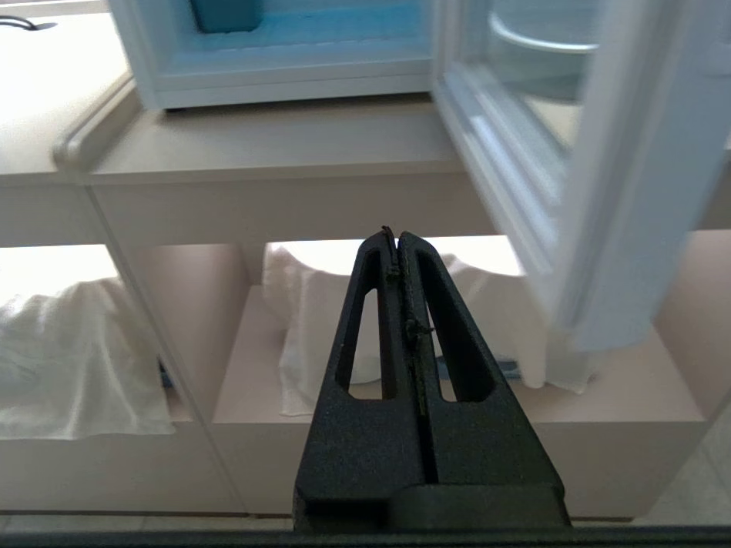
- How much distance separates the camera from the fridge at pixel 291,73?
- 22.4 inches
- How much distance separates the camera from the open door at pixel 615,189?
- 8.8 inches
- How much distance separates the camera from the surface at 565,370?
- 32.8 inches
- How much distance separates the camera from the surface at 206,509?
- 43.0 inches
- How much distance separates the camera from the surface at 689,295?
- 33.6 inches
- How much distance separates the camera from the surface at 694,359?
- 33.1 inches
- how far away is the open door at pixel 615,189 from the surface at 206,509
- 44.5 inches
